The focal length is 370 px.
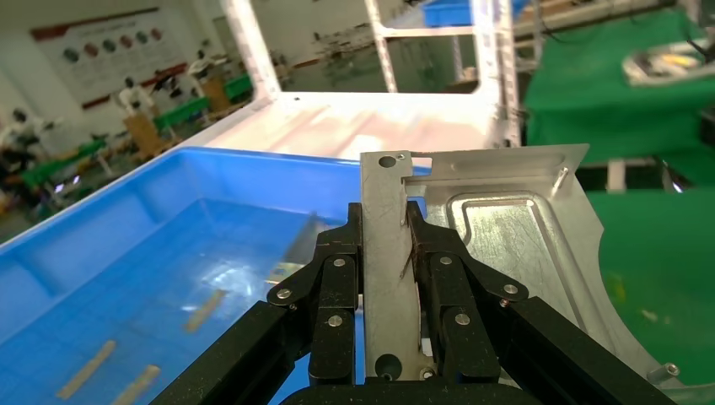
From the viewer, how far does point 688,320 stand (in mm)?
548

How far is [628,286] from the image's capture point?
625 mm

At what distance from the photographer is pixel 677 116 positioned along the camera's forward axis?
1.37 m

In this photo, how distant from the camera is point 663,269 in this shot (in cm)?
62.8

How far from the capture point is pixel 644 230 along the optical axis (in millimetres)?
699

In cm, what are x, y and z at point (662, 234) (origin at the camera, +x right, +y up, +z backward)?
(57.0, -5.1, -68.1)

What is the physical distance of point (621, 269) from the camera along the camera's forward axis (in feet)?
2.15

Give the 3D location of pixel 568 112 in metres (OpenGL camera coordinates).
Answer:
(0.862, 0.388, -1.494)

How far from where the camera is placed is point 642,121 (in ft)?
4.62

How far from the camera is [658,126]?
4.595ft

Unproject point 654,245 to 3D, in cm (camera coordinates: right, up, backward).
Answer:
(54.3, -7.1, -66.6)

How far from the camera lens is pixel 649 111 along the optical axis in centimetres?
138.6
